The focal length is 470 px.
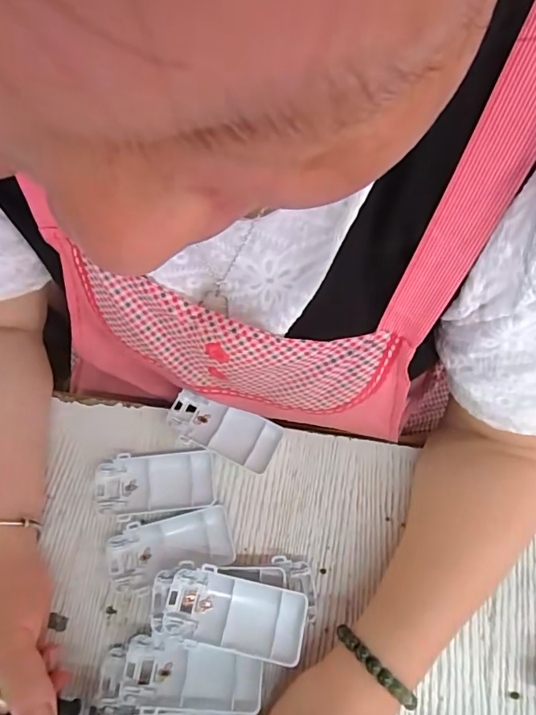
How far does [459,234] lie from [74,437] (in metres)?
0.336

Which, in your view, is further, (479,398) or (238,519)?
(238,519)

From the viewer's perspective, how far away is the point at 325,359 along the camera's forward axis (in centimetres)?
28.5

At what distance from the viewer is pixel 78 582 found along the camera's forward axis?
0.353 meters

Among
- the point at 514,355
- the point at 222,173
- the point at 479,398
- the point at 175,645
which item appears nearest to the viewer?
the point at 222,173

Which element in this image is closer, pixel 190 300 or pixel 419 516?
pixel 190 300

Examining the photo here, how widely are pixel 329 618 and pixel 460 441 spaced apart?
0.165m

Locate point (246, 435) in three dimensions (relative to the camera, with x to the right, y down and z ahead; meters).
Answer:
(-0.018, 0.065, 0.388)

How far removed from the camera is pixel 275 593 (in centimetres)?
32.3

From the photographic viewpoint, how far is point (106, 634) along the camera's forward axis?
1.121ft

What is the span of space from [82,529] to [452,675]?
0.298 meters

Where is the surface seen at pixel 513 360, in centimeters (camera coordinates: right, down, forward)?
(13.5, 0.2, 25.9)

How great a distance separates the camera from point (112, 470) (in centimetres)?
37.6

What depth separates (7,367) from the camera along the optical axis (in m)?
0.372

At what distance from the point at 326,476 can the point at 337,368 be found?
0.133 m

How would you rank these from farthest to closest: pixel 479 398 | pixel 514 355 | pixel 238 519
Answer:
pixel 238 519 > pixel 479 398 > pixel 514 355

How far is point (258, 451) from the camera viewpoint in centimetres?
38.3

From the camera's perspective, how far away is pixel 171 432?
1.310ft

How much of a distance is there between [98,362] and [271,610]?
9.43 inches

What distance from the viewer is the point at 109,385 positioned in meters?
0.465

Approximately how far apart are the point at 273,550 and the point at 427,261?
0.827 feet

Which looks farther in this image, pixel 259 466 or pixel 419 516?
pixel 259 466

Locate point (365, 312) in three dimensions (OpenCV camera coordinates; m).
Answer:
(0.053, -0.024, 0.256)
